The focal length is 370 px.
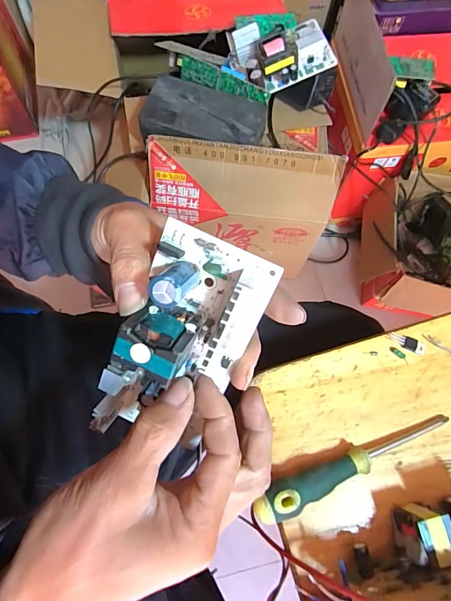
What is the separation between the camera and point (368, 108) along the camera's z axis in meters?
0.677

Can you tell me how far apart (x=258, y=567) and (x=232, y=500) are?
631 millimetres

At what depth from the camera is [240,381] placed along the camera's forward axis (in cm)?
22.8

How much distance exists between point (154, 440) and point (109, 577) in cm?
6.1

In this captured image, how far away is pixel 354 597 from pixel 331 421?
0.104 m

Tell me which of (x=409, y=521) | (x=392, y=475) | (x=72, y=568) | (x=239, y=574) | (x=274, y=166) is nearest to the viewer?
(x=72, y=568)

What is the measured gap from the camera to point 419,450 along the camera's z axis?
0.897ft

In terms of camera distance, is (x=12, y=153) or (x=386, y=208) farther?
(x=386, y=208)

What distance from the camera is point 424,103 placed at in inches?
27.87

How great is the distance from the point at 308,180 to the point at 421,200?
1.260 feet

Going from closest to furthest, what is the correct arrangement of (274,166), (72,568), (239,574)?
(72,568) → (274,166) → (239,574)

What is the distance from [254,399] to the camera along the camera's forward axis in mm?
243

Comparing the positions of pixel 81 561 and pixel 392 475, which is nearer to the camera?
pixel 81 561

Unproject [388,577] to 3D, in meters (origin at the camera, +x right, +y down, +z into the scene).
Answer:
(0.100, 0.170, 0.228)

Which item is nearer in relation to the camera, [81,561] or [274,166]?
[81,561]

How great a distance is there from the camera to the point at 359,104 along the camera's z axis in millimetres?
700

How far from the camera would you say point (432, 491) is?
26.5cm

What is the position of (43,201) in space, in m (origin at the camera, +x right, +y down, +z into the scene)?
(-0.133, -0.072, 0.271)

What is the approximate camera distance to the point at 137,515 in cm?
17.7

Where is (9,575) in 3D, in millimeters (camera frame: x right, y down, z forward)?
(-101, 129, 174)

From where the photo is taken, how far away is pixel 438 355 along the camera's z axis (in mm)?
297

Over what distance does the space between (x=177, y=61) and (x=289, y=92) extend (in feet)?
0.674

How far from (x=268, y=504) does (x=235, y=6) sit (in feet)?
3.303
